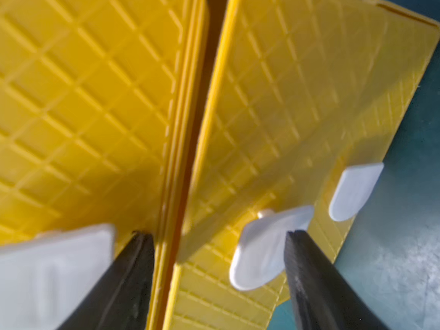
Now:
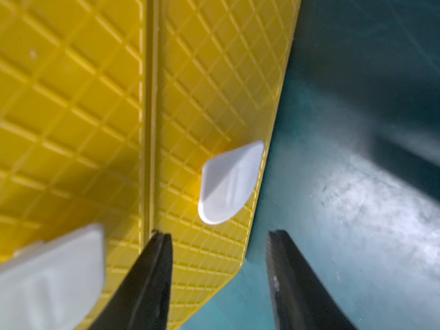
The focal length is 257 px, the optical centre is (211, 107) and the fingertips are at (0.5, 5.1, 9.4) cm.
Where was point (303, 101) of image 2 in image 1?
[419, 137]
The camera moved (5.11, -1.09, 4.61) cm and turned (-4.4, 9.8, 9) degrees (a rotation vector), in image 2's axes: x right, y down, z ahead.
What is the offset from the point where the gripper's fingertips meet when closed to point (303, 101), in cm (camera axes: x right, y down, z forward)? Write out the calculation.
Same point in image 1: (419, 137)
Lens distortion: small
Without the rotation = (419, 137) rotated by (4.4, -9.8, -9) degrees = (355, 89)
Shift in x = 355 - 303 = 52 px
Pixels from centre = 355 - 211 = 144 px
Depth = (focal length · move right - pixels from centre · move ahead) / shift = (257 · 5.11 - 144 · 4.61) / 52 = (1313.27 - 663.84) / 52 = 649.43 / 52 = 12.5 cm
Right of the camera = (x - centre x) · depth / focal length = (303 - 211) · 12.5 / 257 = 4.5 cm
Down from the camera = (y - centre y) · depth / focal length = (101 - 107) · 12.5 / 257 = -0.3 cm
Offset = (right, down, depth) - fingertips = (4.5, -0.3, 12.5) - (0.5, 5.1, 9.4) = (4.0, -5.4, 3.1) cm
Between the fingers? no
